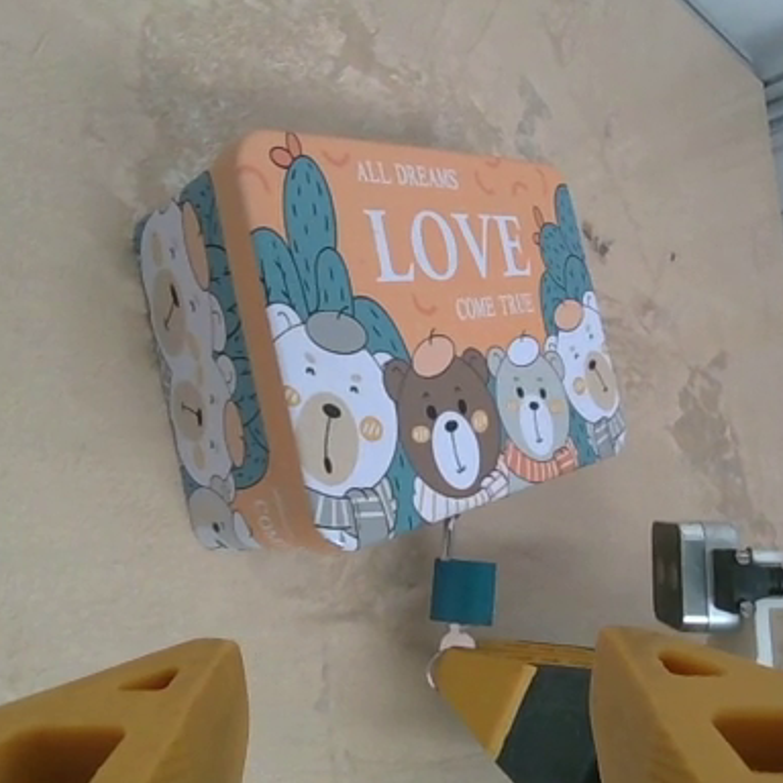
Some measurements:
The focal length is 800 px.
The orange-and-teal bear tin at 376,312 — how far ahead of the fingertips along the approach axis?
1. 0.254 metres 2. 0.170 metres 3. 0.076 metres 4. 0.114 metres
2.
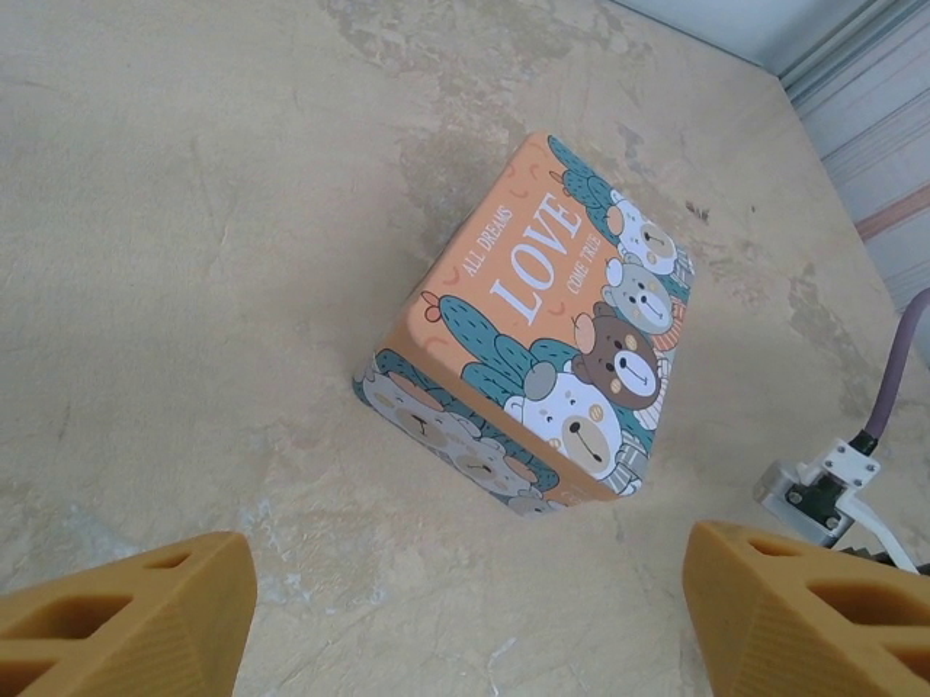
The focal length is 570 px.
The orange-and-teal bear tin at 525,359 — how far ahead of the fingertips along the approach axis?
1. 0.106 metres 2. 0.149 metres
2.
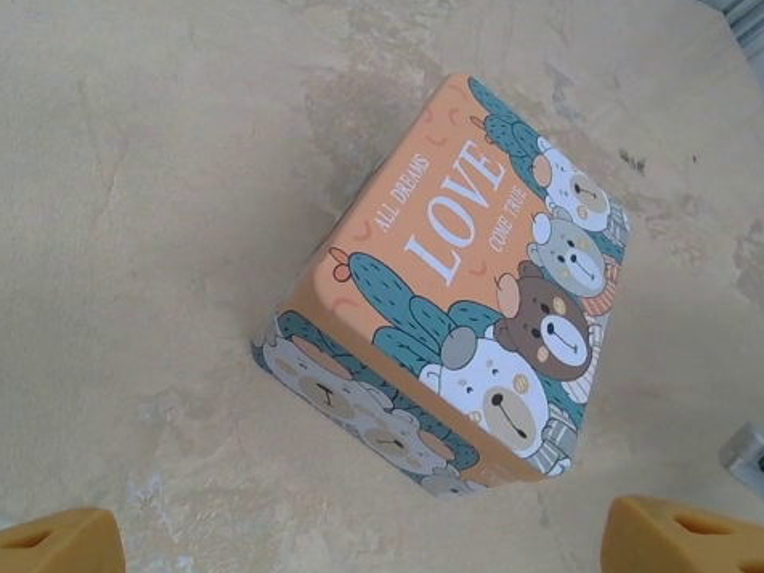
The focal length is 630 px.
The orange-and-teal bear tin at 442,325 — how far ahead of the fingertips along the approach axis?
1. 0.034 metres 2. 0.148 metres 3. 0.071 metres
2.
